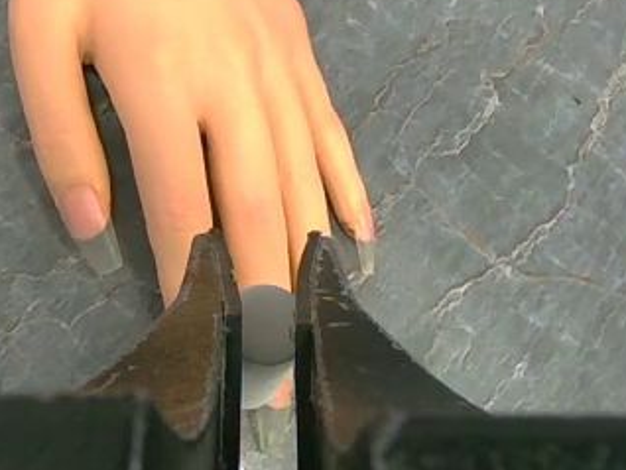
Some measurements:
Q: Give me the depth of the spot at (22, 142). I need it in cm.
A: 21.0 cm
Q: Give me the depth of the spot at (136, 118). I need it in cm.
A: 19.6 cm
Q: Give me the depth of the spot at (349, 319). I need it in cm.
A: 10.5 cm
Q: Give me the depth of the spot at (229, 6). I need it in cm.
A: 20.8 cm
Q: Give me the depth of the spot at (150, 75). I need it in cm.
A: 19.6 cm
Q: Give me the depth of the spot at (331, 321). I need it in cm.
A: 10.4 cm
